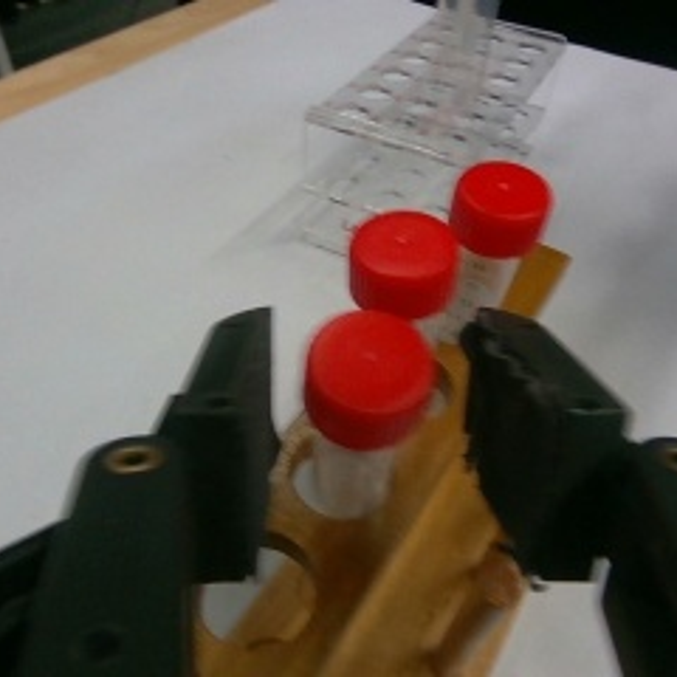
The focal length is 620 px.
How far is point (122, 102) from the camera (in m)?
0.42
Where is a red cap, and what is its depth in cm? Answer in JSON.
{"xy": [370, 373], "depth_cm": 8.1}
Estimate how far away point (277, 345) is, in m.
0.28
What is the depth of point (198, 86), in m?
0.45
